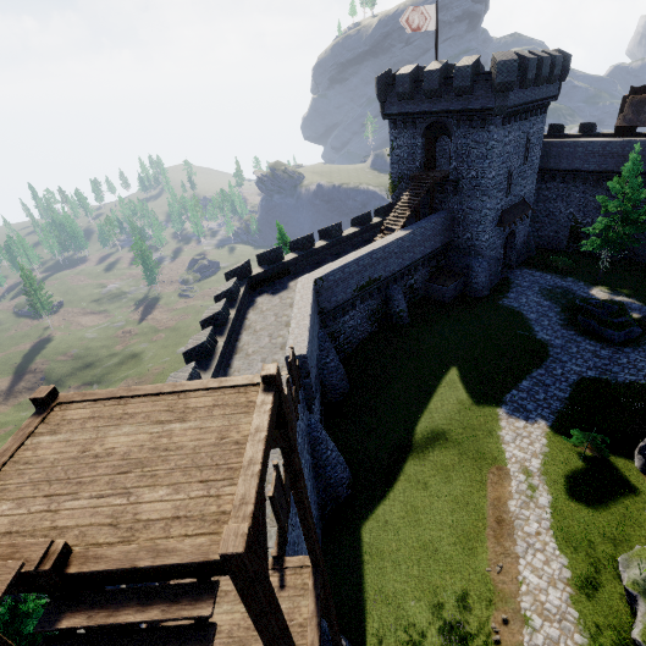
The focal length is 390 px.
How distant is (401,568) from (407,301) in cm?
2147

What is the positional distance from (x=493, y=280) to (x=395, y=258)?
1170 centimetres

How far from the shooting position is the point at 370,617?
15083 millimetres

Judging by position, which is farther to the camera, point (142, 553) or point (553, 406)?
point (553, 406)

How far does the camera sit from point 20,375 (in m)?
76.5

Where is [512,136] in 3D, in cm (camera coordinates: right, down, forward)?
(1480, -1448, 3050)

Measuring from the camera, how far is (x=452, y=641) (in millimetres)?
13234

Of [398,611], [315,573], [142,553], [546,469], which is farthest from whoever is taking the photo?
[546,469]

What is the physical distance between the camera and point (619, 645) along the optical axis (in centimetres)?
1166

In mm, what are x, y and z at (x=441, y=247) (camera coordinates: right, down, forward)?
(10445, -6563, 34107)

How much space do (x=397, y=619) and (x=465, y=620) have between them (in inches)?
103

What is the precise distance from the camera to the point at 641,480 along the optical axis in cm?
1636

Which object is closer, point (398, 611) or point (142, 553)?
point (142, 553)

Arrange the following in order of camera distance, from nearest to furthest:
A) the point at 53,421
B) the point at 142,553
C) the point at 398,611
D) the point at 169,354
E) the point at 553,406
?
1. the point at 142,553
2. the point at 53,421
3. the point at 398,611
4. the point at 553,406
5. the point at 169,354

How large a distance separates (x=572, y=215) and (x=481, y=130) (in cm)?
1742

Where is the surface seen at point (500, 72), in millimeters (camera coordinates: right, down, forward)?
(11770, -16483, 26178)

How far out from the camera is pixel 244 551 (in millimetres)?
3887

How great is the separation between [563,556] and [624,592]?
2.05 meters

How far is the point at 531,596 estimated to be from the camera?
524 inches

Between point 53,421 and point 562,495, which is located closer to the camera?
point 53,421

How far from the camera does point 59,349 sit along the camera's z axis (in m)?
81.7

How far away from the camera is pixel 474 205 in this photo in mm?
31997

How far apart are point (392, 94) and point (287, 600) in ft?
116
